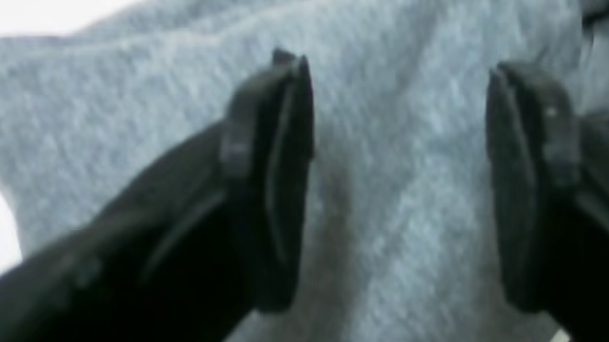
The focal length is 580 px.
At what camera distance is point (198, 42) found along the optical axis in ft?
0.534

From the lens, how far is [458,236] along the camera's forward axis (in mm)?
172

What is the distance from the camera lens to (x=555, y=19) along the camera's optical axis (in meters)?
0.162

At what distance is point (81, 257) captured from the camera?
70mm

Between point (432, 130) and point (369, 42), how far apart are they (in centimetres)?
3.4

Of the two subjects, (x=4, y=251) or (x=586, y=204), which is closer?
(x=586, y=204)

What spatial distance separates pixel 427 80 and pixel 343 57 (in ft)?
0.101

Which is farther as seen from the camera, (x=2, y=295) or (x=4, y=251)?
(x=4, y=251)

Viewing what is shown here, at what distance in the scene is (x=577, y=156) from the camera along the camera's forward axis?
0.073 metres

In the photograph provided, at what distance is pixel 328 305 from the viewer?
0.544 feet

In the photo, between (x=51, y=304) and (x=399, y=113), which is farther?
(x=399, y=113)

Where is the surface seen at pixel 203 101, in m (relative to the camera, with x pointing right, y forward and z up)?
(-0.025, 0.156, 0.018)

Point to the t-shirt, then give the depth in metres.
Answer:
(406, 41), 0.168 metres

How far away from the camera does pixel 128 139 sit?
0.511ft

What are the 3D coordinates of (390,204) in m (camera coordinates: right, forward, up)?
(0.026, 0.171, -0.010)

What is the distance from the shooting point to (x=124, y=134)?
15.6 cm

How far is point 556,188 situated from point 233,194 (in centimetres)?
4.4
